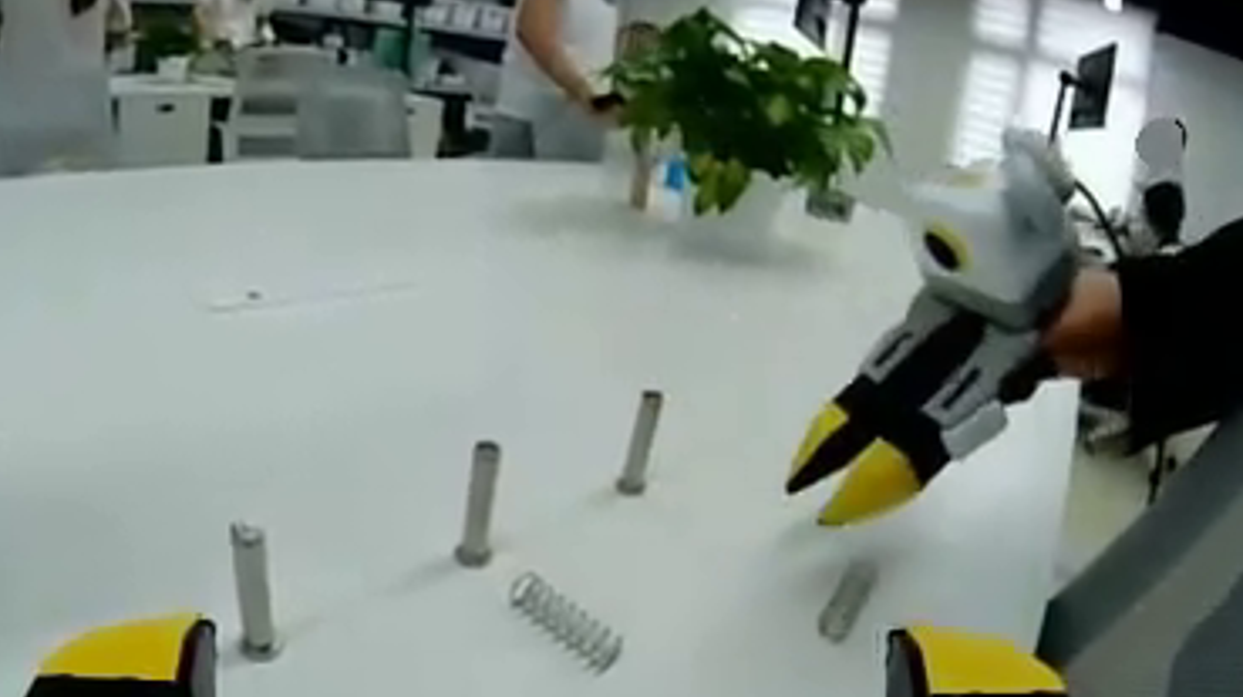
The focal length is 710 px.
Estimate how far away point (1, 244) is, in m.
0.57
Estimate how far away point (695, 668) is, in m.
0.26
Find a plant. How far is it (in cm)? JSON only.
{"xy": [749, 106], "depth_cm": 88.2}
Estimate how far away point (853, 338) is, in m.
0.72
